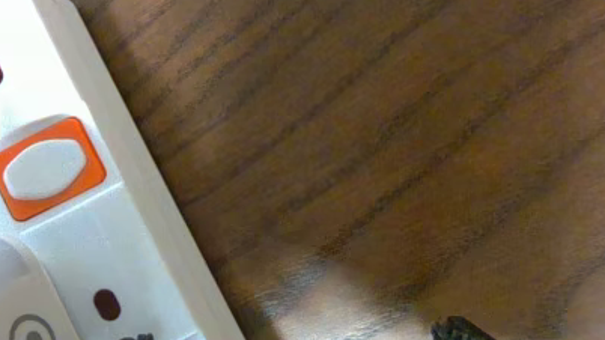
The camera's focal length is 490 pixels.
range to the surface at column 273, row 193	11.2 cm.
spatial distance the surface at column 476, row 32 to the surface at column 200, row 306	8.0 cm.
point-to-point distance the surface at column 11, row 253–the surface at column 348, row 304	6.9 cm.
real distance the surface at column 571, row 21 to the surface at column 98, row 182	9.8 cm.
shallower of the surface at column 348, row 304 and the surface at column 11, row 253	The surface at column 11, row 253.
